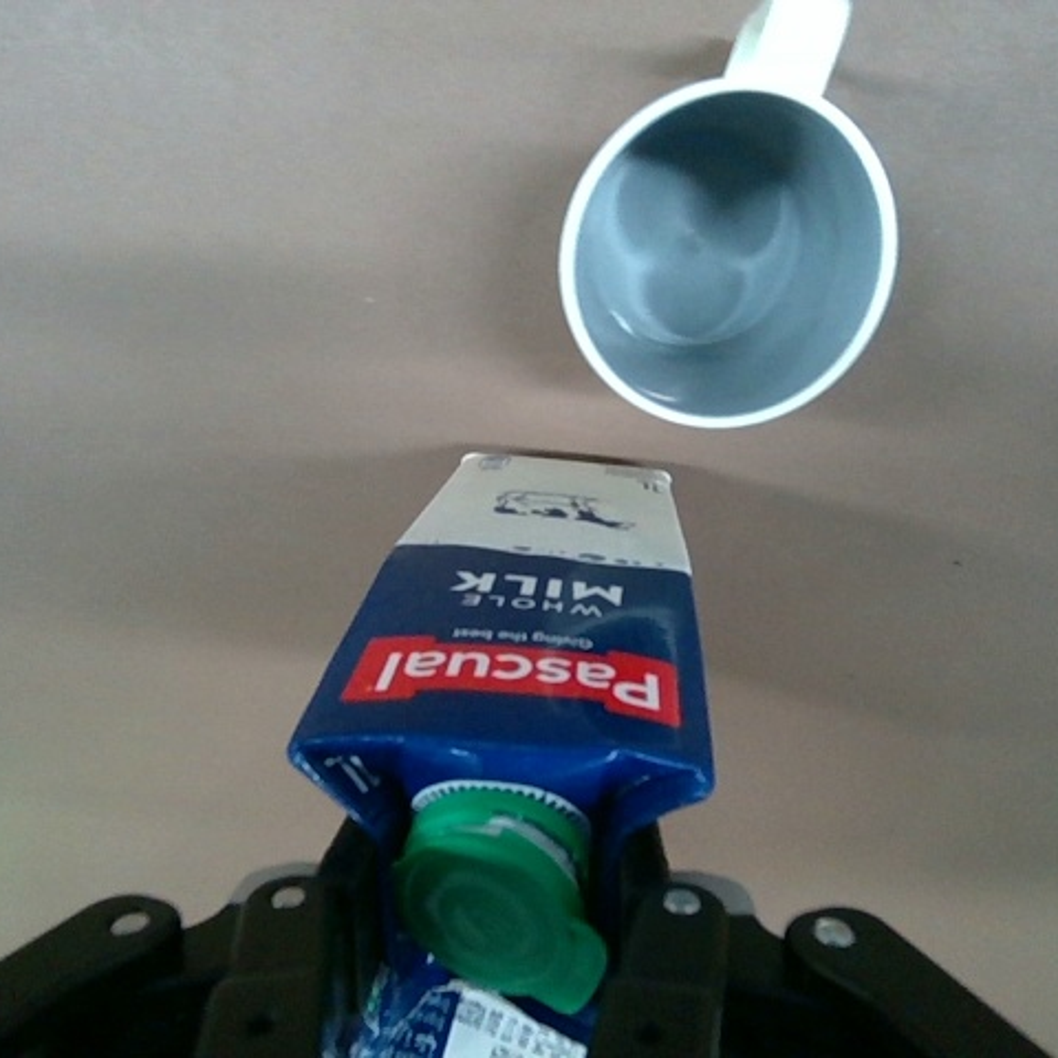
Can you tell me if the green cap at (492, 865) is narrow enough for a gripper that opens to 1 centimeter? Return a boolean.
false

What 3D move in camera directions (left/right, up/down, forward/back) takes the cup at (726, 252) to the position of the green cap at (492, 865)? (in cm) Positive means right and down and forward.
(-6.7, 14.6, -17.3)

